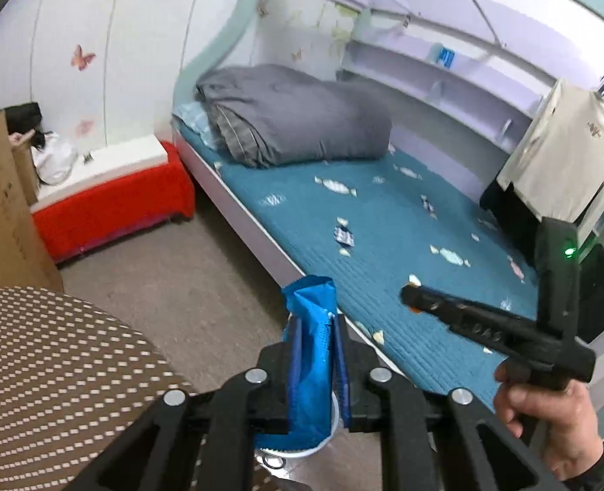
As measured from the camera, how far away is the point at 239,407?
0.199ft

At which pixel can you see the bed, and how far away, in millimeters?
[399,237], 856 millimeters

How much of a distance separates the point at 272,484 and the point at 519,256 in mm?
1396

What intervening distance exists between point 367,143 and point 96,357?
128.5cm

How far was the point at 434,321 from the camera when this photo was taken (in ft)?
2.011

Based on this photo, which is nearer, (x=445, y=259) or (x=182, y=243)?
(x=445, y=259)

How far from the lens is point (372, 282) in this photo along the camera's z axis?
677mm

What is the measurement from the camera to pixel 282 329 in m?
0.994

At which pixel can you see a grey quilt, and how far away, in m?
(296, 111), 0.942 m

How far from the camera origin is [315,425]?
80 mm

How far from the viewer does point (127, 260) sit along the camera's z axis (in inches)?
41.06

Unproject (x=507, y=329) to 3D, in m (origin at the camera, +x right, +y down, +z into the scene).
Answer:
(0.131, 0.053, 0.127)

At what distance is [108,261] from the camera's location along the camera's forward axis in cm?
100.4

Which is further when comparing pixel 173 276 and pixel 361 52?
pixel 361 52

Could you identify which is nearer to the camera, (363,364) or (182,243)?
(363,364)

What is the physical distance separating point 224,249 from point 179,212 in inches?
11.98

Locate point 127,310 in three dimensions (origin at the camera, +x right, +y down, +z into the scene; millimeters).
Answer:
(-704, 250, 876)

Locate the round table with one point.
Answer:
(54, 358)

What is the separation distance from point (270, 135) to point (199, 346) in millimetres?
803

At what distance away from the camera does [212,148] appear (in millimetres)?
1022
